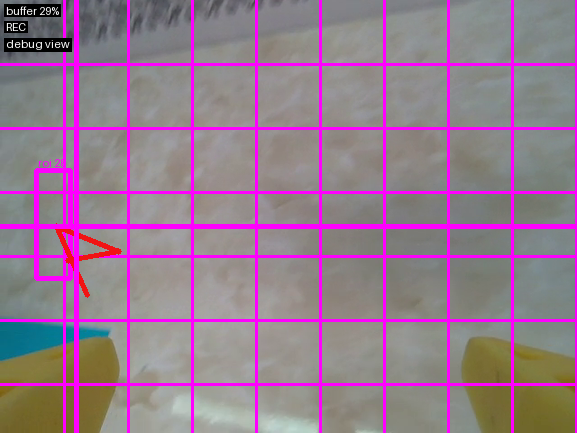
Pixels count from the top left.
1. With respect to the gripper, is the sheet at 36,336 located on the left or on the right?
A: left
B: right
A: left
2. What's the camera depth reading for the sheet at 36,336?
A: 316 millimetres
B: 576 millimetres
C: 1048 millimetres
A: 316 millimetres
